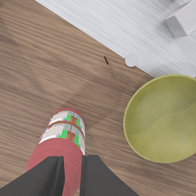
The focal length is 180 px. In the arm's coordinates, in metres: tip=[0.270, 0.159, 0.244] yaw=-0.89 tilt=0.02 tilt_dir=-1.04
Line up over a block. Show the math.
Block: pixel (186, 19)
Where the gripper would land: (81, 89)
Error right in the image ≈ 0.156 m
Error up in the image ≈ 0.104 m
Image right, in the arm's axes = (cos(yaw), sin(yaw)) = (cos(-0.89), sin(-0.89)) = (0.629, -0.777)
Image up, in the arm's axes = (-sin(yaw), cos(yaw)) = (0.777, 0.629)
Move = error right × image right + error up × image up = 0.156 × (0.629, -0.777) + 0.104 × (0.777, 0.629) = (0.179, -0.056) m
Target = tip + move = (0.270, 0.159) + (0.179, -0.056) = (0.449, 0.103) m
Distance to move = √(0.179² + (-0.056)²) = 0.188 m
Lined up to begin with (within 0.02 m)? 0.188 ≥ 0.02, so no
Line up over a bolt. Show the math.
Bolt: pixel (108, 65)
Where the gripper would land: (81, 89)
Error right in the image ≈ 0.048 m
Error up in the image ≈ 0.041 m
Image right, in the arm's axes = (cos(yaw), sin(yaw)) = (cos(-0.89), sin(-0.89)) = (0.629, -0.777)
Image up, in the arm's axes = (-sin(yaw), cos(yaw)) = (0.777, 0.629)
Move = error right × image right + error up × image up = 0.048 × (0.629, -0.777) + 0.041 × (0.777, 0.629) = (0.062, -0.012) m
Target = tip + move = (0.270, 0.159) + (0.062, -0.012) = (0.332, 0.147) m
Distance to move = √(0.062² + (-0.012)²) = 0.063 m
Lined up to begin with (within 0.02 m)? 0.063 ≥ 0.02, so no
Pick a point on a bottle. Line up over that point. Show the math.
Bottle: pixel (64, 143)
Where the gripper would land: (81, 89)
Error right in the image ≈ -0.017 m
Error up in the image ≈ -0.034 m
Image right, in the arm's axes = (cos(yaw), sin(yaw)) = (cos(-0.89), sin(-0.89)) = (0.629, -0.777)
Image up, in the arm's axes = (-sin(yaw), cos(yaw)) = (0.777, 0.629)
Move = error right × image right + error up × image up = -0.017 × (0.629, -0.777) + (-0.034) × (0.777, 0.629) = (-0.037, -0.008) m
Target = tip + move = (0.270, 0.159) + (-0.037, -0.008) = (0.233, 0.151) m
Distance to move = √((-0.037)² + (-0.008)²) = 0.038 m
Lined up to begin with (within 0.02 m)? 0.038 ≥ 0.02, so no
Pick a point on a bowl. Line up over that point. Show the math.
Bowl: pixel (170, 118)
Where the gripper would land: (81, 89)
Error right in the image ≈ 0.160 m
Error up in the image ≈ -0.059 m
Image right, in the arm's axes = (cos(yaw), sin(yaw)) = (cos(-0.89), sin(-0.89)) = (0.629, -0.777)
Image up, in the arm's axes = (-sin(yaw), cos(yaw)) = (0.777, 0.629)
Move = error right × image right + error up × image up = 0.160 × (0.629, -0.777) + (-0.059) × (0.777, 0.629) = (0.055, -0.161) m
Target = tip + move = (0.270, 0.159) + (0.055, -0.161) = (0.325, -0.002) m
Distance to move = √(0.055² + (-0.161)²) = 0.170 m
Lined up to begin with (within 0.02 m)? 0.170 ≥ 0.02, so no
